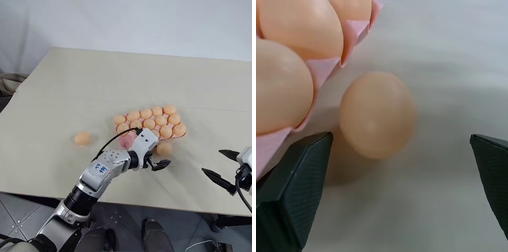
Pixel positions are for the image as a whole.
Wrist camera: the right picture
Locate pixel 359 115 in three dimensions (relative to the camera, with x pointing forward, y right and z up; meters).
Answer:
(0.093, -0.010, 0.005)

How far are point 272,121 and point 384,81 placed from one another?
5.2 cm

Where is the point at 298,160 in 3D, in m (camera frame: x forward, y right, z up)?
(0.068, -0.027, -0.011)

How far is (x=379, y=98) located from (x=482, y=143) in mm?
51

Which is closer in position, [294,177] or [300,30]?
[294,177]

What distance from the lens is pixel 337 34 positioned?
0.10 m

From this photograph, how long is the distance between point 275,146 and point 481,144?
0.09m

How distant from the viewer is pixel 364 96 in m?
0.10

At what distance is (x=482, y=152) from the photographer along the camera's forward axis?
91mm

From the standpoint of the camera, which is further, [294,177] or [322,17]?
[322,17]

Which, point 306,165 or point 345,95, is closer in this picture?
point 306,165

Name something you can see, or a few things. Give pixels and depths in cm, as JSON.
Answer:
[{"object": "smooth pale-orange loose egg", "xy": [376, 114], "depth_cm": 9.2}]

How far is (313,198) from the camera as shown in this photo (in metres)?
0.07

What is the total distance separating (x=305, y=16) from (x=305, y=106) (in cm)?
4.0

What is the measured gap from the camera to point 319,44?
0.09 metres

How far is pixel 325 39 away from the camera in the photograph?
91mm

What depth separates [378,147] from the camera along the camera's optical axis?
9.4 centimetres

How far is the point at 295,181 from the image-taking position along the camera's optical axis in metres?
0.06
